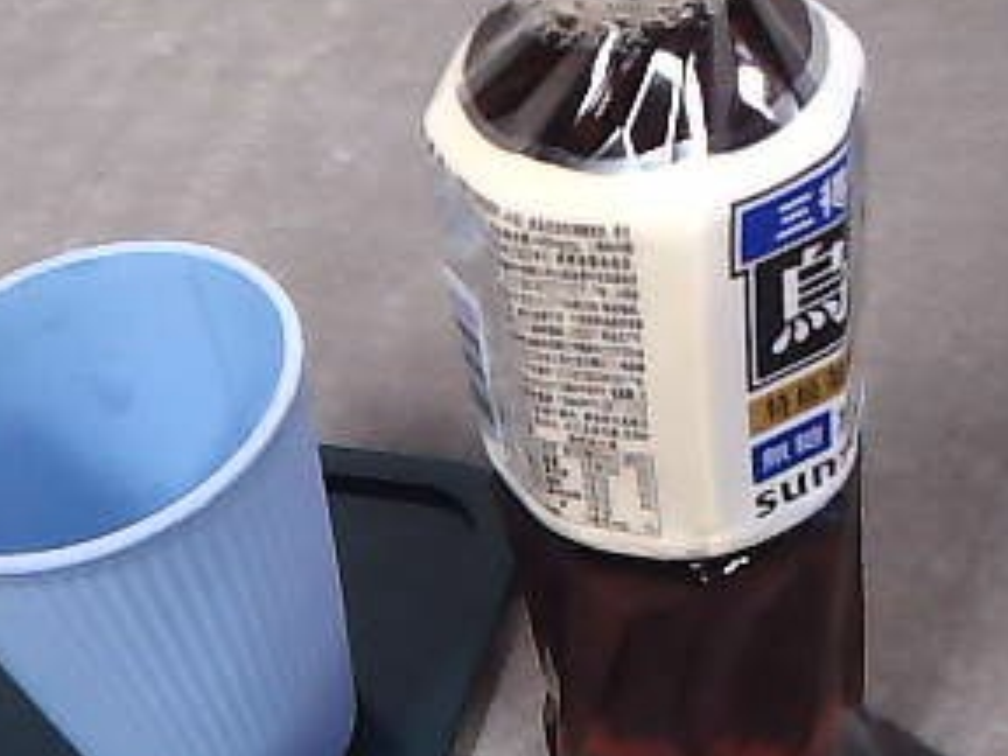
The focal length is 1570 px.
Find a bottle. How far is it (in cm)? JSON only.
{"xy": [638, 124], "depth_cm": 19.9}
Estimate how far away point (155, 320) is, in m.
0.317
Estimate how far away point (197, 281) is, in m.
0.309
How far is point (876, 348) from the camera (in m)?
0.403
